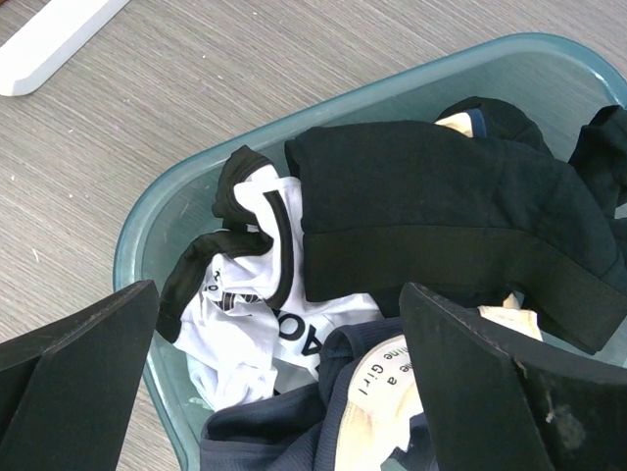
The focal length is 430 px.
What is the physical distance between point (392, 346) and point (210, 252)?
0.123 metres

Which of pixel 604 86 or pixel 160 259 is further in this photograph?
pixel 604 86

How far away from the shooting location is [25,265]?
298 millimetres

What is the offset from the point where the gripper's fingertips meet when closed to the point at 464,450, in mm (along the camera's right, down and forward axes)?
(49, 30, -48)

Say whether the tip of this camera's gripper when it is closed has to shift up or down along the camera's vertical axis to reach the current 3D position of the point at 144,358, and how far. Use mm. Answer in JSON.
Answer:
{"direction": "down", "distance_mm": 21}

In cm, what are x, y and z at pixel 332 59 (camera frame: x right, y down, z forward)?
(1.6, -14.8, 35.9)

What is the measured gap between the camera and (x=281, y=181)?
9.59 inches

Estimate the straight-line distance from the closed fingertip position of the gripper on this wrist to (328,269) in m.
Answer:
0.093

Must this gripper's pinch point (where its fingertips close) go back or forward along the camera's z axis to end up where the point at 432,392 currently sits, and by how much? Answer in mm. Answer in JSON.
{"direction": "back", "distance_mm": 27}

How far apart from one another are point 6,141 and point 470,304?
14.02 inches

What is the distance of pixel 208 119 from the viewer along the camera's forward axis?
13.20 inches

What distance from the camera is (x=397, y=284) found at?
0.865ft

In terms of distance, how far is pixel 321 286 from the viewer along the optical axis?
23.7 centimetres

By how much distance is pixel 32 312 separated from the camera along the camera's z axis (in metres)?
0.295

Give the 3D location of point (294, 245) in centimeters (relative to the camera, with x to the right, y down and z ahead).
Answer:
(-1.1, 0.6, 23.5)

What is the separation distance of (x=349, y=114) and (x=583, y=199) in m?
0.147

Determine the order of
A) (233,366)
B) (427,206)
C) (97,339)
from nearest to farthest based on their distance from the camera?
(97,339), (233,366), (427,206)

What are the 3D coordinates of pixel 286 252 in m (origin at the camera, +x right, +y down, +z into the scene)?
(-0.015, 0.009, 0.225)

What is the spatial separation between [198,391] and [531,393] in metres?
0.216

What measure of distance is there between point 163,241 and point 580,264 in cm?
25.3

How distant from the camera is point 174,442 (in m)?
0.231

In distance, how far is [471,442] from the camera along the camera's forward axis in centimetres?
9.6

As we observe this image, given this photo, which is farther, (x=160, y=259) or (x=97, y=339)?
(x=160, y=259)

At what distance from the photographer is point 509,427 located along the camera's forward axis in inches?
3.19

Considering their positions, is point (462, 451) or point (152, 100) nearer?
point (462, 451)

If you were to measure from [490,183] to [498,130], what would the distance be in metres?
0.054

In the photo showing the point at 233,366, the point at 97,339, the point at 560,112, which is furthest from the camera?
the point at 560,112
